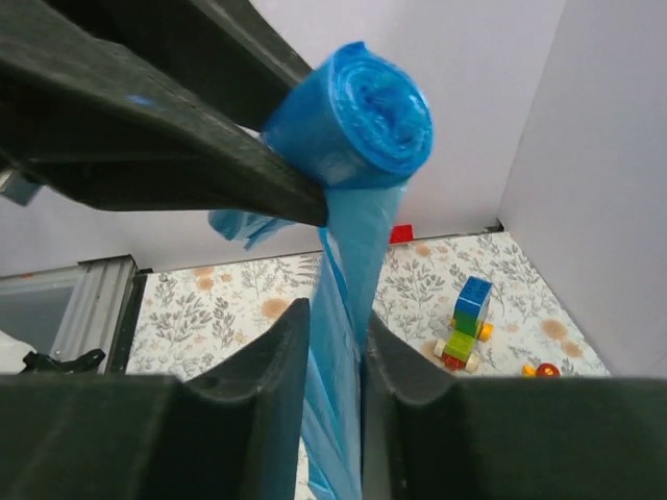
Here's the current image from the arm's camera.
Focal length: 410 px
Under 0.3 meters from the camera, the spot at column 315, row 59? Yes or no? No.
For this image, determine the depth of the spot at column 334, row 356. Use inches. 5.0
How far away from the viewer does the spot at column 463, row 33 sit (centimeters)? 60.2
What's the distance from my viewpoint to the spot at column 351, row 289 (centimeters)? 11.3
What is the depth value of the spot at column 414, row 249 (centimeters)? 79.1
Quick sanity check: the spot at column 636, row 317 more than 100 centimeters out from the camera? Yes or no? No.
